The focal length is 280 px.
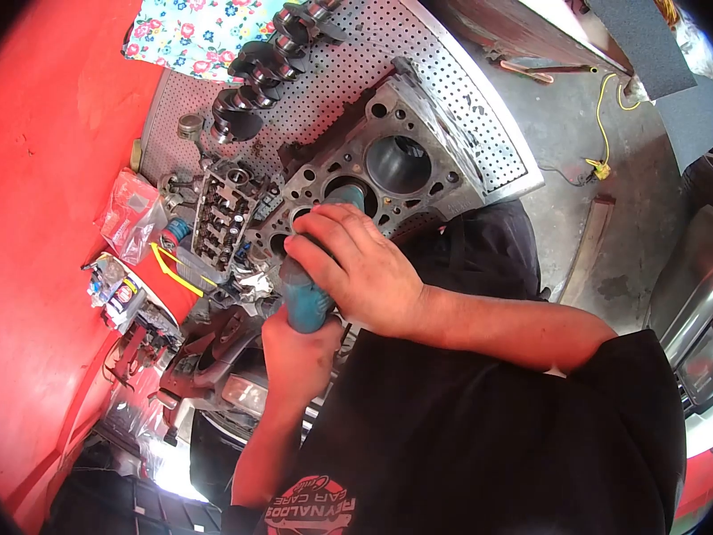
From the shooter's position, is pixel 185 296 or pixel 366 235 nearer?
pixel 366 235

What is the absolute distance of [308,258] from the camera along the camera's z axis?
20.9 cm

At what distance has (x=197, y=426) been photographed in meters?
1.647

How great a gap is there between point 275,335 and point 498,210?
49.5 cm

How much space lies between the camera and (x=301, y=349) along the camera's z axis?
237 millimetres

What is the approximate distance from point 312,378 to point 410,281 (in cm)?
12.9

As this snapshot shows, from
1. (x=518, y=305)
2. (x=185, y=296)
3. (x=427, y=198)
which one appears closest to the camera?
(x=518, y=305)

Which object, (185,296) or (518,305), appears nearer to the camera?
(518,305)

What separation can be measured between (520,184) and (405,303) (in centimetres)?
42.3

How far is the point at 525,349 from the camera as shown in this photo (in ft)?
0.730

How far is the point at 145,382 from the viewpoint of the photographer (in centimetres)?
466.7

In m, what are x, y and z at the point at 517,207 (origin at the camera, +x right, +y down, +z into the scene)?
(0.355, -0.136, 0.523)

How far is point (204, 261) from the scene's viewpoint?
85.2 centimetres

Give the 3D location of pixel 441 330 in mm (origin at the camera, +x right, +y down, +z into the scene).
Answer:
(80, 60, 247)

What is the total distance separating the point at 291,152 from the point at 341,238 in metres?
0.440

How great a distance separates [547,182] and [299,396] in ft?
4.198

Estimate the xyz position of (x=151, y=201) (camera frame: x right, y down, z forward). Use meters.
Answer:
(-0.723, -0.240, 0.751)

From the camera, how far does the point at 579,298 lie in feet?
4.251

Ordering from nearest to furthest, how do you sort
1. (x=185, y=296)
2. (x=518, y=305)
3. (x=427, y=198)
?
(x=518, y=305) → (x=427, y=198) → (x=185, y=296)

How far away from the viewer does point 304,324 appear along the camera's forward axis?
24.4 centimetres

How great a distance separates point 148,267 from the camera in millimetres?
869

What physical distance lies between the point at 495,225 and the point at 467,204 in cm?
22.2
